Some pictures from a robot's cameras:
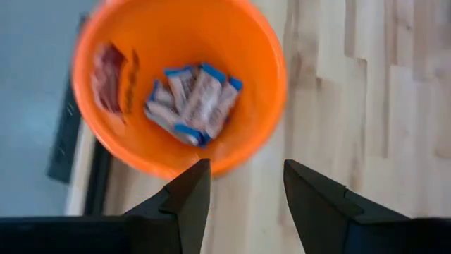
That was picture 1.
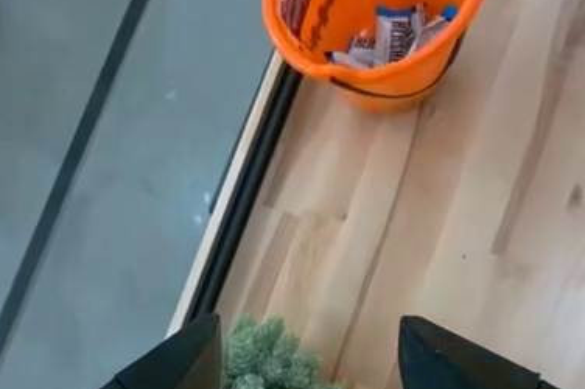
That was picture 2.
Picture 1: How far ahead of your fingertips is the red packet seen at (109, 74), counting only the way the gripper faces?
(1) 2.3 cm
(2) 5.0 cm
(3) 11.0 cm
3
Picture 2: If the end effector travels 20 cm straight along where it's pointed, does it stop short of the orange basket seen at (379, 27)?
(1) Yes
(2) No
1
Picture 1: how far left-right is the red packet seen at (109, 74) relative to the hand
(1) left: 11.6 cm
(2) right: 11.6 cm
1
